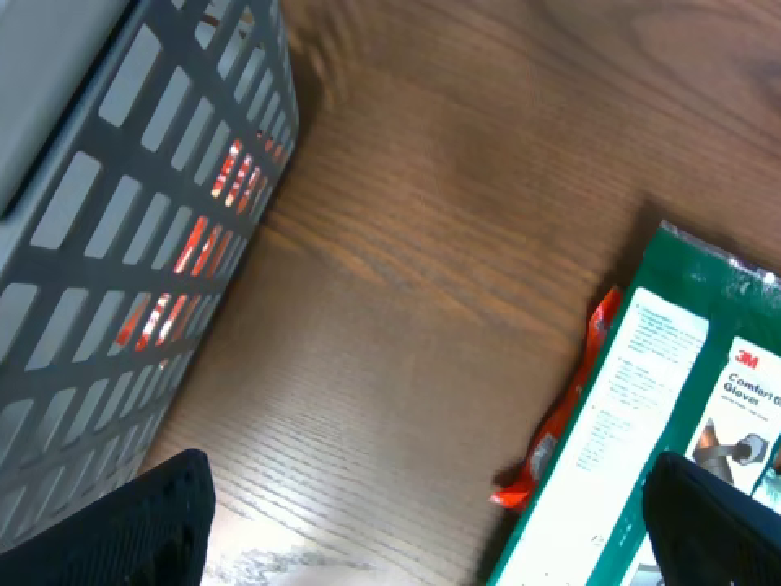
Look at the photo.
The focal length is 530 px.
### Shift needed to aim at the grey lattice basket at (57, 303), excluding any forward motion? (in meters)
Correction is 0.104 m left and 0.004 m up.

### sideways offset the orange packet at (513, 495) vs gripper
(in meters)
0.060 m right, more or less.

### After going 0.25 m forward, am I still short of the orange packet? Answer yes or no.
No.

